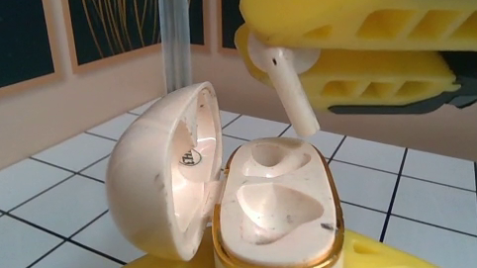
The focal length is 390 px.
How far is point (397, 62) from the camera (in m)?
0.11
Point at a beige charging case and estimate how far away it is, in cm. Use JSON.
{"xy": [272, 209], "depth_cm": 7.2}
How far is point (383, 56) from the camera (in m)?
0.11
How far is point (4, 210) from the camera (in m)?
0.45
